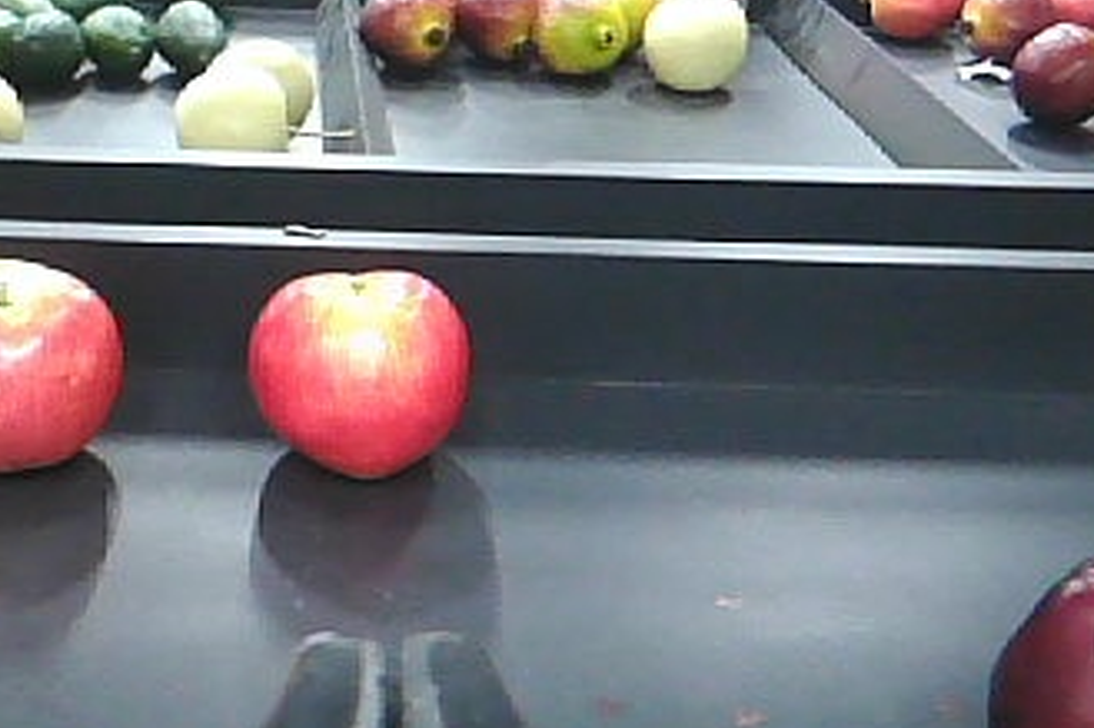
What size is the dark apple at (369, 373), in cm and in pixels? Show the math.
True size: about 9.6 cm
Edge pixels: (251, 373), (467, 373)
Size in the image = 467 - 251 = 216 px
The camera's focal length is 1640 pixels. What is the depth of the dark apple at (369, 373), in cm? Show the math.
Distance = focal length * true size / size in the image = 1640 * 9.6 / 216 = 72.9 cm
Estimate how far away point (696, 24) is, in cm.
132.9
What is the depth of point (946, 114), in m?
1.141
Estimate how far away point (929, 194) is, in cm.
92.2
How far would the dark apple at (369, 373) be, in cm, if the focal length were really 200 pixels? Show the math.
Distance = focal length * true size / size in the image = 200 * 9.6 / 216 = 8.9 cm
